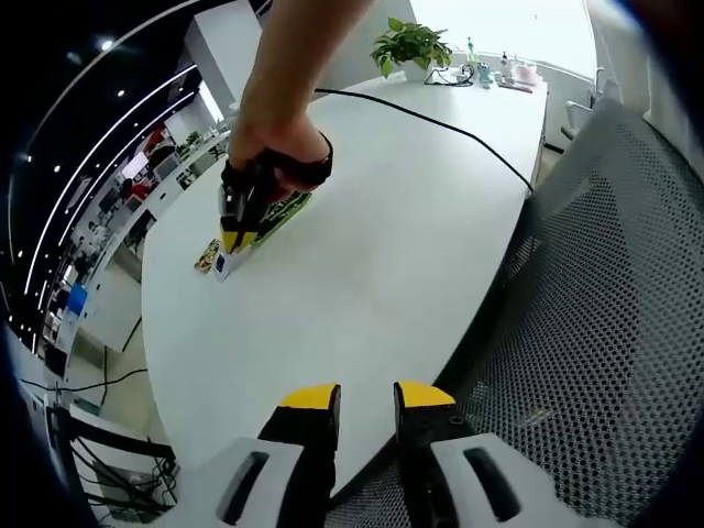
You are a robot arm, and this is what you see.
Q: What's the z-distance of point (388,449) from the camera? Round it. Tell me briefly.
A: The distance from the camera to point (388,449) is 5 inches.
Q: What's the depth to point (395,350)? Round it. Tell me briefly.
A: The camera depth at point (395,350) is 7 inches.
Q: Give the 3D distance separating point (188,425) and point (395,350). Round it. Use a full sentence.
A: The real-world distance between point (188,425) and point (395,350) is approximately 10 inches.
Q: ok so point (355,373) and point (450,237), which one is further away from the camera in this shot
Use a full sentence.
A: In terms of distance to the camera, between point (355,373) and point (450,237) the larger belongs to point (450,237).
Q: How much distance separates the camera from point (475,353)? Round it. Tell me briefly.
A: The distance from the camera to point (475,353) is 6 inches.
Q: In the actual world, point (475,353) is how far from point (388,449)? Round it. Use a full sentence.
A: Measured point to point, point (475,353) and point (388,449) are 4 inches apart.
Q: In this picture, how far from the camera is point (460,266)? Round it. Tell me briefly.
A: The range from the camera to point (460,266) is 8 inches.
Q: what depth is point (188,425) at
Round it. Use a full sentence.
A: In this image, the depth of point (188,425) is roughly 7 inches.
